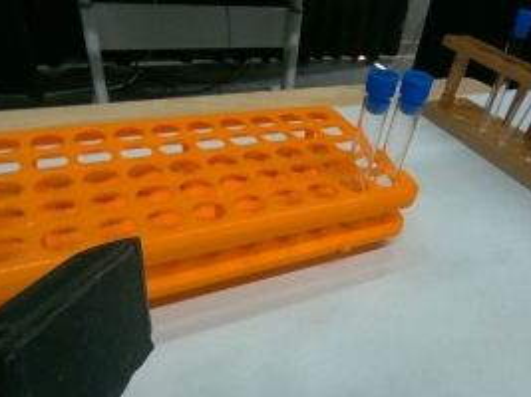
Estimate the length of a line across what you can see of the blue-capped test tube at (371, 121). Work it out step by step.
True size ≈ 6.9 cm
Edge pixels: (355, 189), (385, 69)
Size in the image = sqrt((385 - 355)^2 + (189 - 69)^2) = 124 px
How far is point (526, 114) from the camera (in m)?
0.526
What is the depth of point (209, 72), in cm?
208.5
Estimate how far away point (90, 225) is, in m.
0.203
